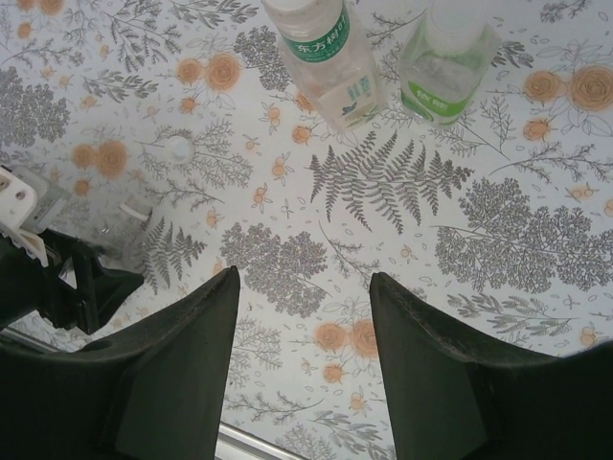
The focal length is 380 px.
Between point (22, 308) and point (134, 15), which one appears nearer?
point (22, 308)

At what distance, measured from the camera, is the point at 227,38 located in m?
0.412

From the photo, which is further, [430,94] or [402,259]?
[402,259]

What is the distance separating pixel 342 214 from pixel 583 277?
0.225 m

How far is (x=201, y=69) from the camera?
42.0 centimetres

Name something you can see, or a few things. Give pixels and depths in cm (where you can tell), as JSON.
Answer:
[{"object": "small white cap", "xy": [179, 146], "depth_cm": 42.2}, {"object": "bluish-green label band", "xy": [316, 49]}, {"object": "green-labelled bottle", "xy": [445, 62], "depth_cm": 23.6}]

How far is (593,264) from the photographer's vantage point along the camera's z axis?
1.085 feet

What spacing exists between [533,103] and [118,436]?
1.290ft

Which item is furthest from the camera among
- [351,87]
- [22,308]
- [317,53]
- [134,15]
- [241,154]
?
[134,15]

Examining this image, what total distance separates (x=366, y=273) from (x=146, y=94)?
1.071ft

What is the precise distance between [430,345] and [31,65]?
1.978 ft

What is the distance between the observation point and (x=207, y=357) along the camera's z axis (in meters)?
0.102

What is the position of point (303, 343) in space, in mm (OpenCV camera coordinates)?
(-6, 122, 399)

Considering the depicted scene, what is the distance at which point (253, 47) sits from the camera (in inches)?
15.92

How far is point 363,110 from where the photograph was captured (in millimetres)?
331

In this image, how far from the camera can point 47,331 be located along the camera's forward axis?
48.5 centimetres

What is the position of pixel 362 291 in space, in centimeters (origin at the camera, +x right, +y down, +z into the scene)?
(5.5, 6.4, 38.2)

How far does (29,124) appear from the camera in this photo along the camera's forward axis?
0.483m
